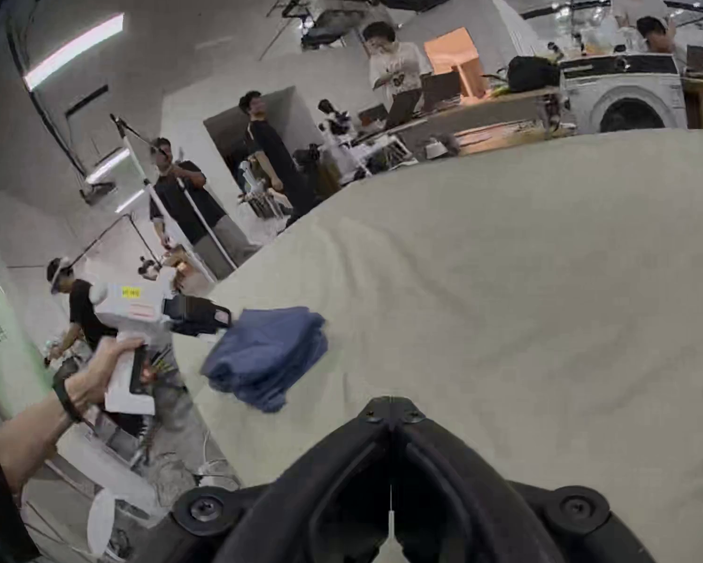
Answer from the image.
Work out how far point (227, 329) is from the camera's viewpoint. Reply in plain English.
Measured from the camera, point (227, 329) is 42.7 centimetres away.

Depth to point (535, 293), please. Reply in plain English.
Point (535, 293) lies at roughly 23.3 centimetres from the camera.

What's the depth of point (225, 99) in this frame? Reply in plain English.
The camera sees point (225, 99) at a depth of 349.6 centimetres.

How far does the camera sit from point (255, 87)? Reply in plain English.
In camera coordinates, point (255, 87) has a depth of 372.6 centimetres.

Looking at this photo, what's the depth of point (397, 388)? Reply in plain English.
From the viewpoint of this photo, point (397, 388) is 23.8 centimetres away.

camera distance: point (191, 379) less than point (214, 87)?
yes

Distance between point (535, 293) and point (397, 388) please
Reply in plain English.
Going straight from point (535, 293) to point (397, 388) covers 17.4 centimetres.

